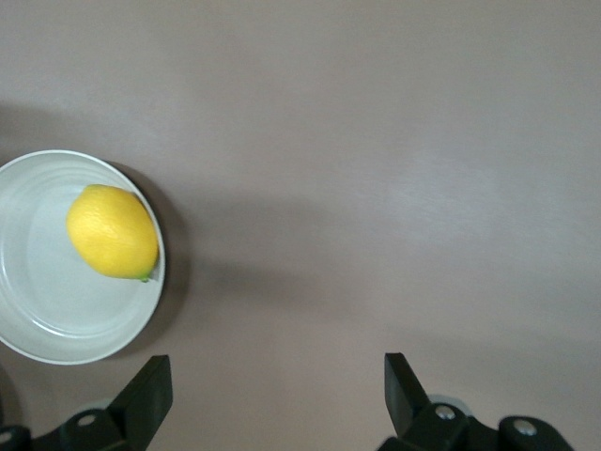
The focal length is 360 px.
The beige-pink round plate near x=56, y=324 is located 299 millimetres from the end effector's fingertips.
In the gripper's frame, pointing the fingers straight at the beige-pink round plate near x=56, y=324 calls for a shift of 228 millimetres to the left and 57 millimetres down.
